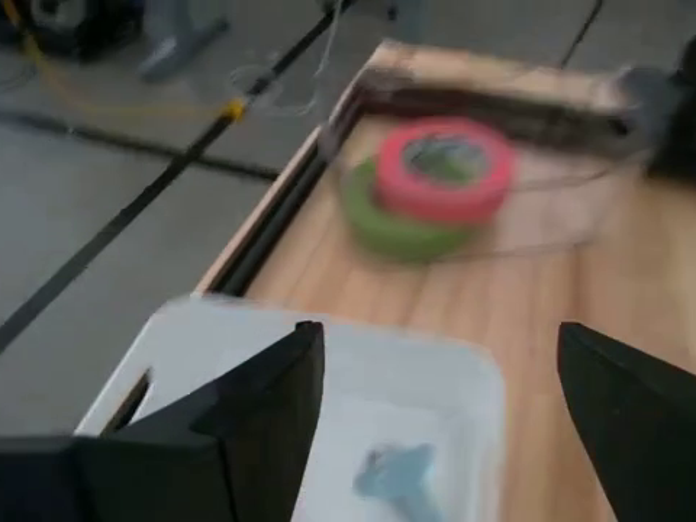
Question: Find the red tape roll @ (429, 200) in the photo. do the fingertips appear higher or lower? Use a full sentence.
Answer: The fingertips are lower in the photo.

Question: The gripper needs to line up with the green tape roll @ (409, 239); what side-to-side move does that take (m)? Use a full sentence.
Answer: For the fingers to line up with the green tape roll @ (409, 239), the hand should shift 0.006 meters to the left.

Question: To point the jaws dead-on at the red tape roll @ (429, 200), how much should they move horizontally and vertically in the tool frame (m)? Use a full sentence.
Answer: Aligning the claw with the red tape roll @ (429, 200) in gripper coordinates takes 0.011 meters to the right and 0.025 meters down.

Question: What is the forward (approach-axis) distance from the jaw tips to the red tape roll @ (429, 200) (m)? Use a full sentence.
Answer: The forward distance from the fingertips along the approach axis to the red tape roll @ (429, 200) is 0.277 meters.

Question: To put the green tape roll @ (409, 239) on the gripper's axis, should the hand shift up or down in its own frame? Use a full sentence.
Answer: To aim directly at the green tape roll @ (409, 239), the end effector must shift, in its own frame, down.

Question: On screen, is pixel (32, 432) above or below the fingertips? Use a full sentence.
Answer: Pixel (32, 432) appears below the fingertips in the camera image.

